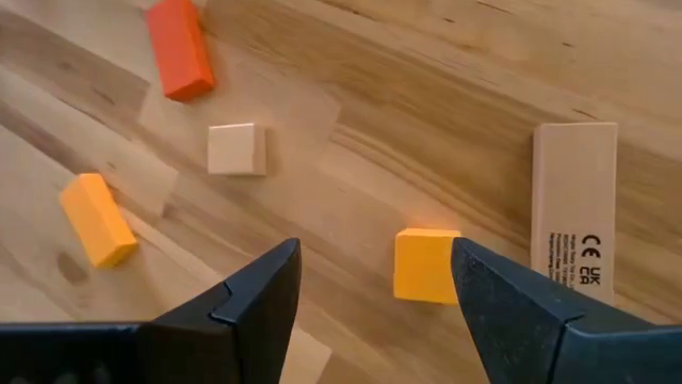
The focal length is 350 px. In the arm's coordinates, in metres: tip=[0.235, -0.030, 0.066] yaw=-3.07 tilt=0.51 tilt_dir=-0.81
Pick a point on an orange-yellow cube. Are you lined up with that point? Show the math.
Orange-yellow cube: pixel (426, 266)
Spot straight below the gripper: (413, 234)
Error right in the picture ~ 0.006 m
Error up in the picture ~ -0.015 m
Picture right, in the arm's axes = (cos(yaw), sin(yaw)) = (cos(-3.07), sin(-3.07)) = (-0.997, -0.072)
Picture up, in the arm's axes = (-sin(yaw), cos(yaw)) = (0.072, -0.997)
Move = error right * picture right + error up * picture up = 0.006 * (-0.997, -0.072) + (-0.015) * (0.072, -0.997) = (-0.007, 0.015) m
New position = tip + move = (0.235, -0.030) + (-0.007, 0.015) = (0.228, -0.015) m
Length of the move = sqrt((-0.007)**2 + 0.015**2) = 0.017 m
Lined up (within 0.02 m)? 0.017 < 0.02, so yes
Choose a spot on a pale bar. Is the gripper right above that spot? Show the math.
Pale bar: pixel (574, 201)
Spot straight below the gripper: (413, 234)
Error right in the picture ~ 0.070 m
Error up in the picture ~ 0.016 m
Picture right, in the arm's axes = (cos(yaw), sin(yaw)) = (cos(-3.07), sin(-3.07)) = (-0.997, -0.072)
Picture up, in the arm's axes = (-sin(yaw), cos(yaw)) = (0.072, -0.997)
Move = error right * picture right + error up * picture up = 0.070 * (-0.997, -0.072) + 0.016 * (0.072, -0.997) = (-0.069, -0.021) m
New position = tip + move = (0.235, -0.030) + (-0.069, -0.021) = (0.166, -0.051) m
Length of the move = sqrt((-0.069)**2 + (-0.021)**2) = 0.072 m
Lined up (within 0.02 m)? 0.072 >= 0.02, so no
